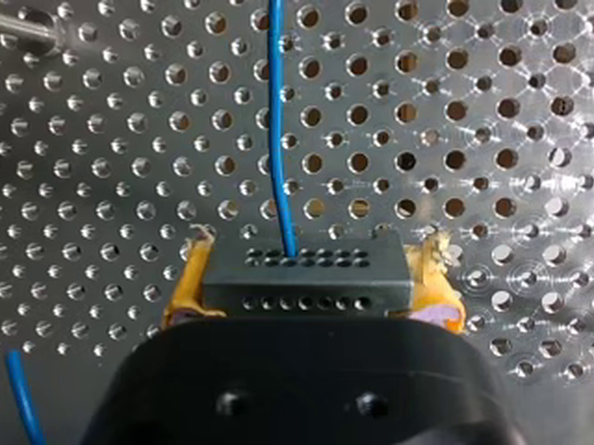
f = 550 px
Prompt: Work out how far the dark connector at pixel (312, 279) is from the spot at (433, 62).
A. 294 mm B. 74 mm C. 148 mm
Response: C.

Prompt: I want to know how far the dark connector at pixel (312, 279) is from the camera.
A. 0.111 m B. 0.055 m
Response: A.

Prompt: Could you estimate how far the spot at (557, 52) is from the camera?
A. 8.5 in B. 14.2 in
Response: A.

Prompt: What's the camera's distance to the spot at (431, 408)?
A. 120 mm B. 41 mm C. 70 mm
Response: C.

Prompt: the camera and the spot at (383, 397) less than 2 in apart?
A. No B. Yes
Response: A.

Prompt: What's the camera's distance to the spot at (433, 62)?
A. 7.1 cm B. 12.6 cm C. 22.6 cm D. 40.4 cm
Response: C.

